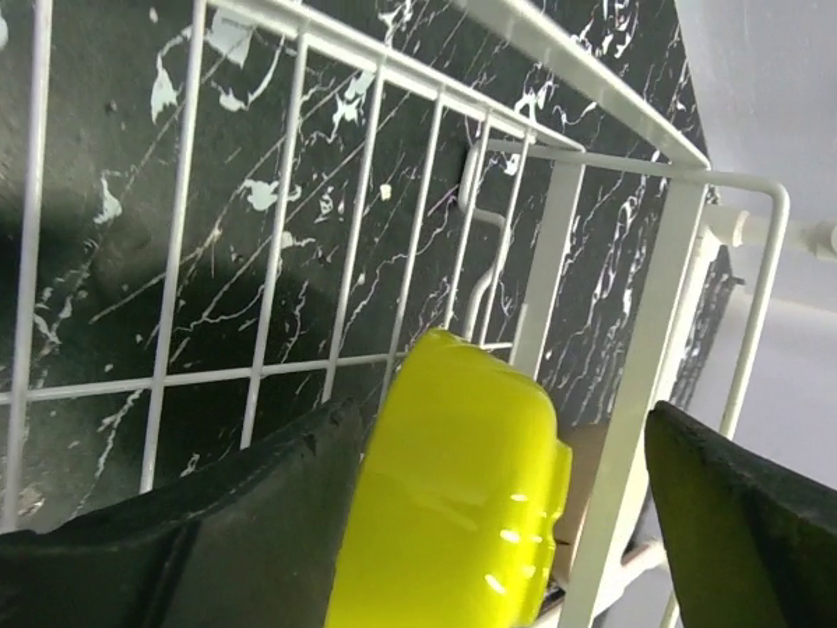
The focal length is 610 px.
If air were blown at the dish rack at [670, 322] from the outside inward toward the photo's middle, which way would the dish rack at [670, 322] be pushed, left or right?

left

If only the right half of the picture were kept, would the part of the dish rack at [670, 322] be cropped out?

no

